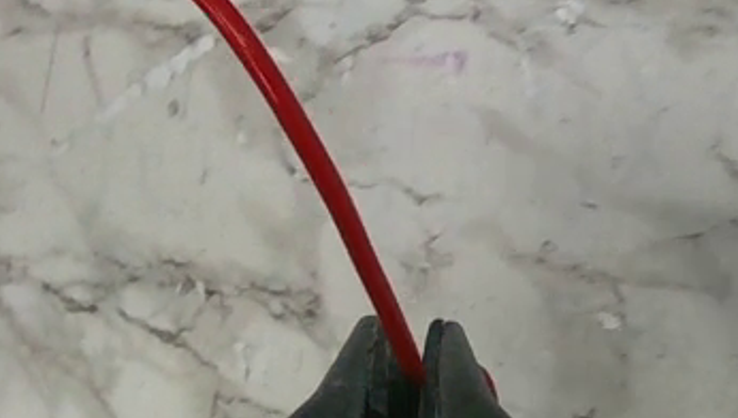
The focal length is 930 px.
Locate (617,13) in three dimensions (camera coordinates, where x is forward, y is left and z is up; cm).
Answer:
(21.4, -5.9, 4.6)

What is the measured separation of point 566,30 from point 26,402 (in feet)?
0.788

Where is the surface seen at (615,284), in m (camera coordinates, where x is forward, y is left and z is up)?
(0.214, -0.058, -0.018)

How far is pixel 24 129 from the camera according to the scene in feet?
1.135

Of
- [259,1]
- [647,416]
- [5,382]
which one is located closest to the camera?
[647,416]

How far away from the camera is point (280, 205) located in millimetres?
275

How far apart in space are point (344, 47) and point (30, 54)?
0.465 ft

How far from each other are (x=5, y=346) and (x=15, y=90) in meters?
0.094

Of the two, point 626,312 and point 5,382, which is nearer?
point 626,312

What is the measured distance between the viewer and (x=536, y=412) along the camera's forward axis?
8.89 inches

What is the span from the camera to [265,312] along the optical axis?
27.8 cm

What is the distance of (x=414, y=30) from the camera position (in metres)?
0.247

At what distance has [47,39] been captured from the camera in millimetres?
338

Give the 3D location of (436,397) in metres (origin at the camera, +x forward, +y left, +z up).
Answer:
(0.104, -0.008, -0.021)

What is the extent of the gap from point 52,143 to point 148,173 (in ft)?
0.167

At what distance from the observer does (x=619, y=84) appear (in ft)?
0.701

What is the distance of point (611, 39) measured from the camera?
215mm

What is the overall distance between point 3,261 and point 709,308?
0.260m

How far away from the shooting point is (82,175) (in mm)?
328

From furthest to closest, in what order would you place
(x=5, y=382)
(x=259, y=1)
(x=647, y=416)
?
(x=5, y=382) > (x=259, y=1) > (x=647, y=416)

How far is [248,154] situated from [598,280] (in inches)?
4.59

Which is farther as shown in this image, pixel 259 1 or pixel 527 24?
pixel 259 1
